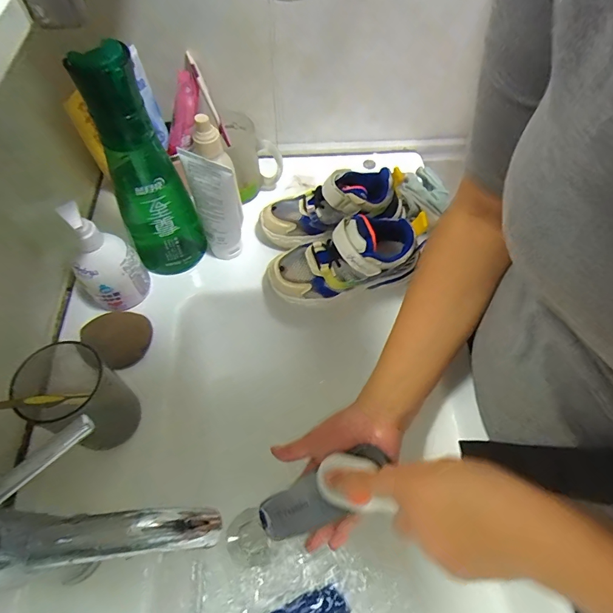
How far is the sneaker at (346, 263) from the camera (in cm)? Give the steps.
Edge pixels: (267, 278), (426, 236)
Physical size across the view ≈ 19.0 cm
Apparent size = √((426 - 267)² + (278 - 236)²) = 164 px
Focal length ≈ 400 px
Depth = focal length · physical size / apparent size = 400 · 19.0 / 164 = 46.3 cm
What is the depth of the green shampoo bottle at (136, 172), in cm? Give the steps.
Edge pixels: (92, 49), (182, 272)
Physical size across the view ≈ 25.1 cm
Apparent size = √((182 - 92)² + (272 - 49)²) = 240 px
Depth = focal length · physical size / apparent size = 400 · 25.1 / 240 = 41.8 cm
